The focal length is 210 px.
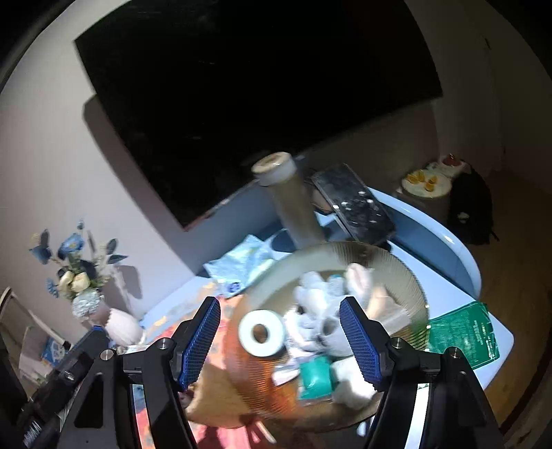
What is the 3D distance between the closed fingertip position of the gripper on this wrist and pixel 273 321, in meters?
0.170

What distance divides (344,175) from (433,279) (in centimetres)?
23.8

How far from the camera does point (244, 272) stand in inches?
16.58

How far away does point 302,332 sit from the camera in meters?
0.282

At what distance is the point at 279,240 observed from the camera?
0.514m

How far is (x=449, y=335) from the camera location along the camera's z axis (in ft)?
0.618

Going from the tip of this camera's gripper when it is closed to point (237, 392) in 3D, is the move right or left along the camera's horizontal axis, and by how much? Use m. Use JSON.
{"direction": "left", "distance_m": 0.052}

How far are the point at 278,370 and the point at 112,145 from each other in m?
0.552

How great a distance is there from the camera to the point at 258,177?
348 mm

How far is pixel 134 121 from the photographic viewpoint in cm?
26.2

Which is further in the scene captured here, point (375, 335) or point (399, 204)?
point (399, 204)

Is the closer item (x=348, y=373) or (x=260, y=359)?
(x=348, y=373)

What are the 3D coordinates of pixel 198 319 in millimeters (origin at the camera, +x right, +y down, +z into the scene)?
(-39, 36, 94)

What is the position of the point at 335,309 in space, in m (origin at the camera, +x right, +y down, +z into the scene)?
(0.067, 0.076, 0.235)

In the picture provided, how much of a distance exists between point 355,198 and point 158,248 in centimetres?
47.6

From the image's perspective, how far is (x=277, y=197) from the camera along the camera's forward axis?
0.365m

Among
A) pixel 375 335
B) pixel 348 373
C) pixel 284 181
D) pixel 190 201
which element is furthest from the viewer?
pixel 190 201

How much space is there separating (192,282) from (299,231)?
33.8cm

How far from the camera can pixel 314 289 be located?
279mm

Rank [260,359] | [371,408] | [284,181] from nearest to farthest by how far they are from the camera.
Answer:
[371,408], [260,359], [284,181]

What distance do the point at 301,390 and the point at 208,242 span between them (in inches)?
16.97

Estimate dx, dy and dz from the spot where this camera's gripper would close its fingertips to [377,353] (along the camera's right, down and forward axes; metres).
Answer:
(0.037, 0.006, -0.061)

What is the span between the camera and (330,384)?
0.685ft

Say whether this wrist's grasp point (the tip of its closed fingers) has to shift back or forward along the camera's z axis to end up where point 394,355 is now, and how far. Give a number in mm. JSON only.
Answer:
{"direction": "back", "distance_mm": 63}

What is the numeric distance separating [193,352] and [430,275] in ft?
1.130

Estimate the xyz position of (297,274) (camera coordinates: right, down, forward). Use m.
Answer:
(0.035, 0.053, 0.381)

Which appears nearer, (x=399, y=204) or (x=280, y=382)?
(x=280, y=382)
